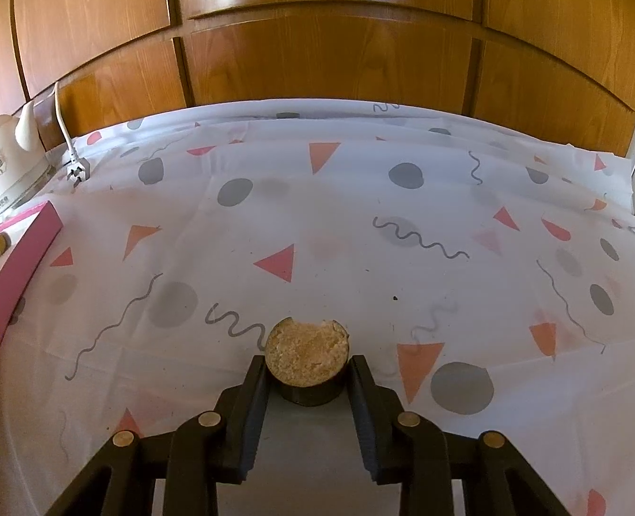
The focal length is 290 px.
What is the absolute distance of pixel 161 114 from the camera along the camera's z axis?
0.324 metres

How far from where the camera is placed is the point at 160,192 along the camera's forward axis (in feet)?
0.739

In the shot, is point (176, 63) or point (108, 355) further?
point (176, 63)

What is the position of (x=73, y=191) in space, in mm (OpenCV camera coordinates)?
(-273, -83, 236)

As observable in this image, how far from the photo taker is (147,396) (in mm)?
106

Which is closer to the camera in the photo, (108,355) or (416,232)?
(108,355)

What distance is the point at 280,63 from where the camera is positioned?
0.310 m

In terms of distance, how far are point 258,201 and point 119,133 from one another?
0.310 m

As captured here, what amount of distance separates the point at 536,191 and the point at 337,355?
24.8 centimetres

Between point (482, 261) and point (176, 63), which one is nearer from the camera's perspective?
point (482, 261)

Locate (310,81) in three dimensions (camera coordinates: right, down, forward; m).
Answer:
(-0.007, -0.228, 0.325)

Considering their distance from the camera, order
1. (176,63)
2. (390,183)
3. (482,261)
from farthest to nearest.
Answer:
(176,63) > (390,183) > (482,261)

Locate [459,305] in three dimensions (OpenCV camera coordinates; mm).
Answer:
(78, 24, 144)

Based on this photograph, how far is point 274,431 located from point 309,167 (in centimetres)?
19.4

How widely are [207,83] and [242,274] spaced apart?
321 mm

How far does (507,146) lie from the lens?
0.296 m

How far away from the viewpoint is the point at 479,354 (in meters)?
0.122

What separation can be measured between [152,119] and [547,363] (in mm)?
481

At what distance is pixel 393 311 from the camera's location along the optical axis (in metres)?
0.143

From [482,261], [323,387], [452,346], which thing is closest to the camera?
[323,387]

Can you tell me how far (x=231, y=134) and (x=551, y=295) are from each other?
0.337 metres

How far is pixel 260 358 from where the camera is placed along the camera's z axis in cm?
10.8

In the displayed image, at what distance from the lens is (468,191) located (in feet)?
0.720
